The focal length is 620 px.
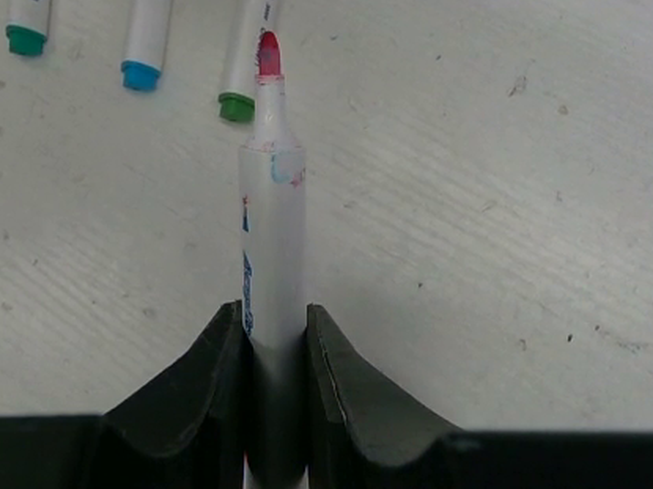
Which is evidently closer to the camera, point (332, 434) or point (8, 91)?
point (332, 434)

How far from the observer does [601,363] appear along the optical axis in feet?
0.619

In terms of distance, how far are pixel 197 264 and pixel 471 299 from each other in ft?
0.280

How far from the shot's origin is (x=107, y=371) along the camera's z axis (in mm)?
196

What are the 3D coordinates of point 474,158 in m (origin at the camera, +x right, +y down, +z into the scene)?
(0.045, -0.027, 0.192)

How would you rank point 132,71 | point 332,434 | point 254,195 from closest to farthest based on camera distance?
point 332,434 → point 254,195 → point 132,71

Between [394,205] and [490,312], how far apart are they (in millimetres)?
43

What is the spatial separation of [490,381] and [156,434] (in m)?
0.138

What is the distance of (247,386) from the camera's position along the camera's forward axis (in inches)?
4.62

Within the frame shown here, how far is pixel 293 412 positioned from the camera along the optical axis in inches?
4.84

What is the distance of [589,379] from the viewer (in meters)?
0.189

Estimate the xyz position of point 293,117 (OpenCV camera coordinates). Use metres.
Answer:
(-0.011, -0.041, 0.195)

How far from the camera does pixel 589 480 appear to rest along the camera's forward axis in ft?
0.112

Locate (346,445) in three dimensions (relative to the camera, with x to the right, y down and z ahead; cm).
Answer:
(0.2, 2.2, 6.8)

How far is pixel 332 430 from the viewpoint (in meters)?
0.077

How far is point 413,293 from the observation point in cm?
19.2

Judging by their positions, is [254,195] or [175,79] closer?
[254,195]

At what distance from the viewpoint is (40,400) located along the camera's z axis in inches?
7.76

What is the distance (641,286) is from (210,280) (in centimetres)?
13.0

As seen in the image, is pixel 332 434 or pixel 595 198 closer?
pixel 332 434

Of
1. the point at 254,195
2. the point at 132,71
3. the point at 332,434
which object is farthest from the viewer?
the point at 132,71

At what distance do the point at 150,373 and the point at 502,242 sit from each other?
0.117 metres
